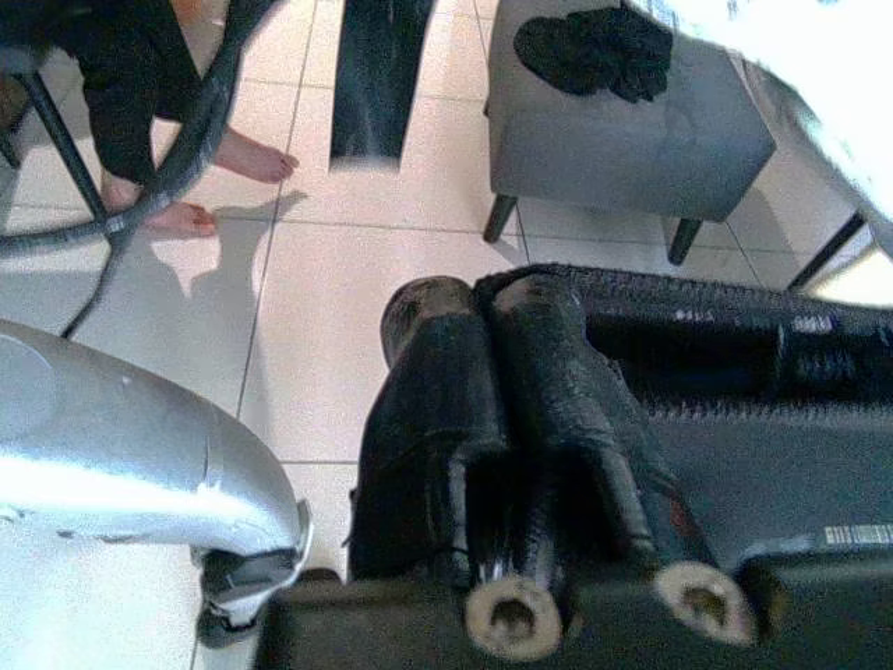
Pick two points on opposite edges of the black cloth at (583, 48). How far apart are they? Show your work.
True span ≈ 26.6 cm
Edge pixels: (515, 39), (669, 61)
Span in the image = √((669 - 515)² + (61 - 39)²) = 156 px
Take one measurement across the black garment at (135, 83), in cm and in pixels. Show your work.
True span ≈ 16.5 cm
Edge pixels: (88, 103), (191, 60)
Span in the image = √((191 - 88)² + (103 - 60)²) = 112 px
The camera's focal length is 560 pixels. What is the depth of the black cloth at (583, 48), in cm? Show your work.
Distance = focal length × true span / span in the image = 560 × 26.6 / 156 = 95.5 cm
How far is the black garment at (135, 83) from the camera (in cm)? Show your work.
Distance = focal length × true span / span in the image = 560 × 16.5 / 112 = 82.5 cm
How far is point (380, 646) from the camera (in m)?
0.05
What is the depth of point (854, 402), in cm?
10.4
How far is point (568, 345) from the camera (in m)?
0.07
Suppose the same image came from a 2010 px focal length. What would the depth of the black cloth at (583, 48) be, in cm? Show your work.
Distance = focal length × true span / span in the image = 2010 × 26.6 / 156 = 342.7 cm
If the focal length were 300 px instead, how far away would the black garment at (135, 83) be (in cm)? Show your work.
Distance = focal length × true span / span in the image = 300 × 16.5 / 112 = 44.2 cm
